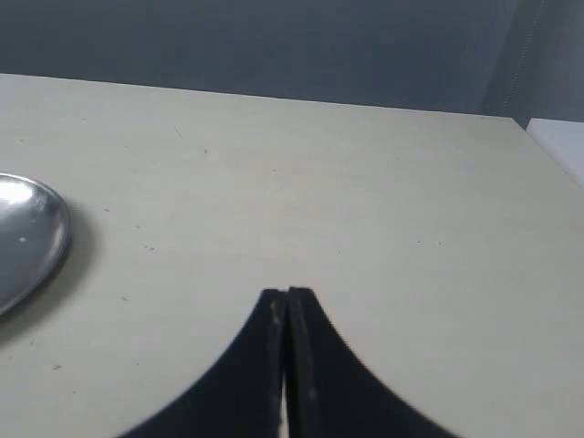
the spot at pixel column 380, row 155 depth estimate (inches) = 22.1
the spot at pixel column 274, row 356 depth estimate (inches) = 3.3
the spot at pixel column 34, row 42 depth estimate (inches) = 31.6
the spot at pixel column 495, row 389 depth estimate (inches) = 12.0
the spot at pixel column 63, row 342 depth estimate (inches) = 11.9
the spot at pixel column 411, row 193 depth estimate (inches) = 19.5
